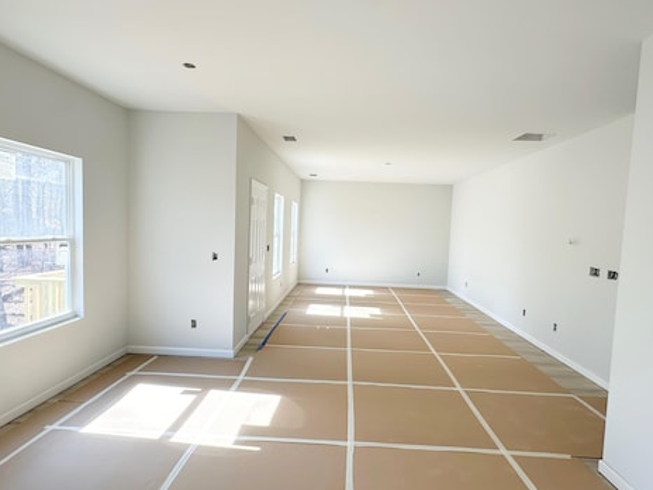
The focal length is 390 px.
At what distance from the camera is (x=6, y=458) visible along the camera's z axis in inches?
99.8

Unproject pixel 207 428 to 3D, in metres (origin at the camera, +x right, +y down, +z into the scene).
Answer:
(-0.90, 1.40, 2.96)

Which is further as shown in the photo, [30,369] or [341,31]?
[30,369]

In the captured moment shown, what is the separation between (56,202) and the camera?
357cm

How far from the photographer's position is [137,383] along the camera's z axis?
373 cm

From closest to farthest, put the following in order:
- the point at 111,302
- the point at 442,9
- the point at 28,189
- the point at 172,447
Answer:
1. the point at 442,9
2. the point at 172,447
3. the point at 28,189
4. the point at 111,302

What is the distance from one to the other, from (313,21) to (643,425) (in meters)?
3.02

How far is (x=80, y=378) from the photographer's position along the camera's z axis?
12.4ft

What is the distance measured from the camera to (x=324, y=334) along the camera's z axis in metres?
5.65

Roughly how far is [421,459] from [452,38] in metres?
2.76

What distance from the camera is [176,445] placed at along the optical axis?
2.73 metres

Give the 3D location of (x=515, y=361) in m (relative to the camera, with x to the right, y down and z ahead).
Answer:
(2.36, 1.45, 4.75)

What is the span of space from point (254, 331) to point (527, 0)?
4.82 metres

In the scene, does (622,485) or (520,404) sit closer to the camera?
(622,485)

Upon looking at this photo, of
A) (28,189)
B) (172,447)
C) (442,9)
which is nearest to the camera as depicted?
(442,9)

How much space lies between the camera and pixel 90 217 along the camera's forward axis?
12.6ft

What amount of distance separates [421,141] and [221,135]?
2.64m

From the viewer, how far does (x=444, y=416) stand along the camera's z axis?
10.8ft

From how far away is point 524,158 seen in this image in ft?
20.1

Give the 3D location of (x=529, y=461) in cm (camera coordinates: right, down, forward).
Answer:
(143, 152, 267)

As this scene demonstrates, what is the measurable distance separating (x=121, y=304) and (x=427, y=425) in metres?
3.47

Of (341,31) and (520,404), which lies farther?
(520,404)

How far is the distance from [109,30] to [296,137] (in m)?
3.00
